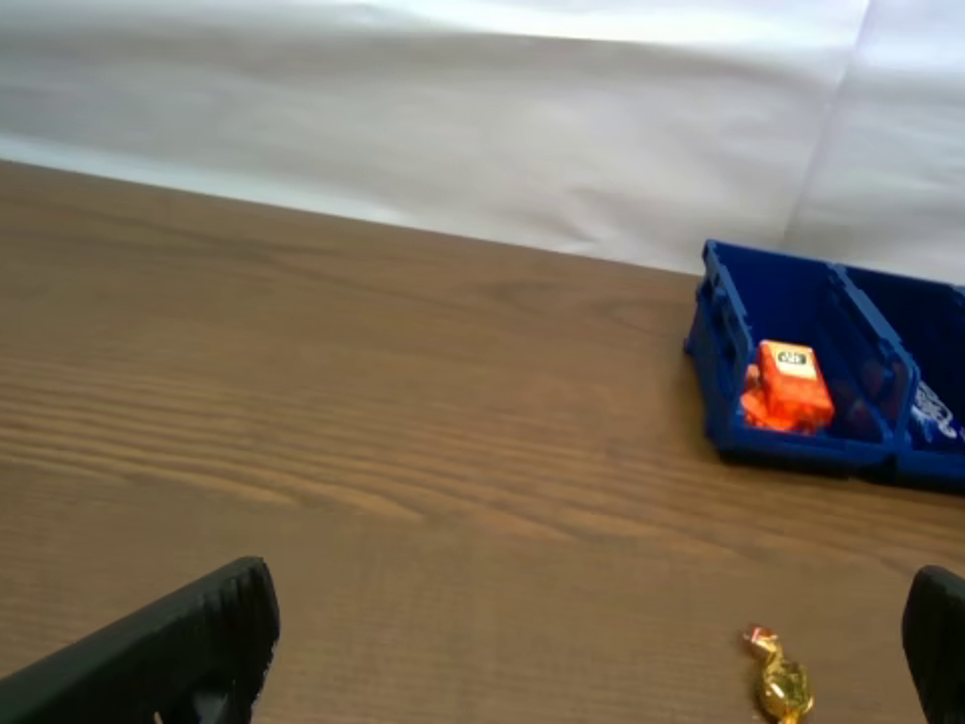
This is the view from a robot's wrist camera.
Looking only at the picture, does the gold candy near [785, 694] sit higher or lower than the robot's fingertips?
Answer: Lower
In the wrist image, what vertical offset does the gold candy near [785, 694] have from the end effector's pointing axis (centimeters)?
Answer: 16.0 cm down
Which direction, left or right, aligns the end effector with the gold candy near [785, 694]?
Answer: Right
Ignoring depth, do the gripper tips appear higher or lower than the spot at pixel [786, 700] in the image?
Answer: Higher
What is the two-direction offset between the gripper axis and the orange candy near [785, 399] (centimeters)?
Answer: 10.6 cm to the right, 11.8 cm down
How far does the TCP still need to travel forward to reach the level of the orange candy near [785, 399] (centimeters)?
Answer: 27.4 cm
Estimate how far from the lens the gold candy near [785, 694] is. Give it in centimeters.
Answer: 25.9 cm
